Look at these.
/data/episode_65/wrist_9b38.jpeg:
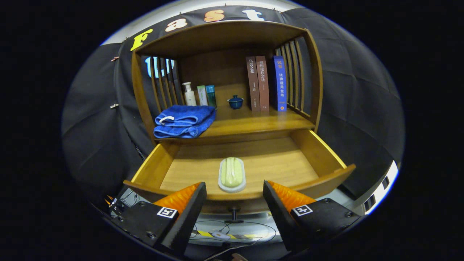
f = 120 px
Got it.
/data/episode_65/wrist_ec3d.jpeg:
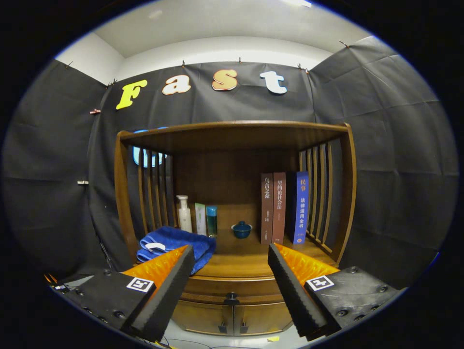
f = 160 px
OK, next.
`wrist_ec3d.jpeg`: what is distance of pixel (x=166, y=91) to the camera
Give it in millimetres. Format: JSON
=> {"result_mm": 1096}
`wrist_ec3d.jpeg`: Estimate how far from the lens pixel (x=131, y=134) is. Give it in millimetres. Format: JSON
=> {"result_mm": 324}
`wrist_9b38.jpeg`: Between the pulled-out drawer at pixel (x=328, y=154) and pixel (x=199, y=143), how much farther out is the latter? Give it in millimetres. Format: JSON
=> {"result_mm": 267}
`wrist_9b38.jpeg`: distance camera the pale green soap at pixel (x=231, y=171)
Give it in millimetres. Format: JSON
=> {"result_mm": 313}
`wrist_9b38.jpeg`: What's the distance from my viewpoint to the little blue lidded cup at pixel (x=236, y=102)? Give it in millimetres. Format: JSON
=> {"result_mm": 505}
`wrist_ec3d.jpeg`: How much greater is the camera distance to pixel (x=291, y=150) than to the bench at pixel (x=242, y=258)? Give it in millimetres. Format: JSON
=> {"result_mm": 255}
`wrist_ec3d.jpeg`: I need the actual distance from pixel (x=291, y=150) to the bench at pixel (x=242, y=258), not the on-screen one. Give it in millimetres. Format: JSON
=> {"result_mm": 514}
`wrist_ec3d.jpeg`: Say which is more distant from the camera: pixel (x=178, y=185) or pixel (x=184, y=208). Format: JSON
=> {"result": "pixel (x=178, y=185)"}
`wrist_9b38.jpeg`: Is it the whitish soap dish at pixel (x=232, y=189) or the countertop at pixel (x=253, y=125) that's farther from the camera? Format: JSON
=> {"result": "countertop"}
